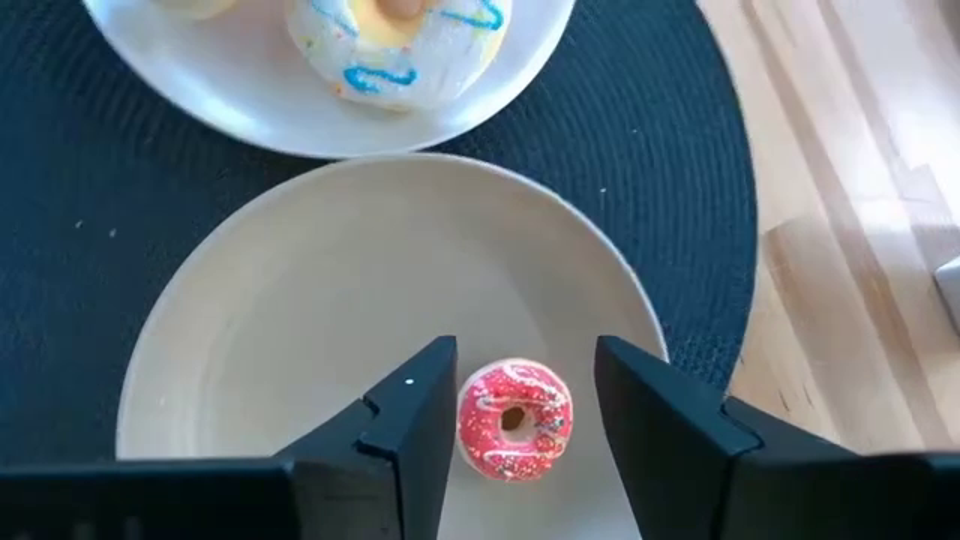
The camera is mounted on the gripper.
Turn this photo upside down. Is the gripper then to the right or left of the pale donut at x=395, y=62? left
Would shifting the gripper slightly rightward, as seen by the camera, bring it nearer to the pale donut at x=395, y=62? no
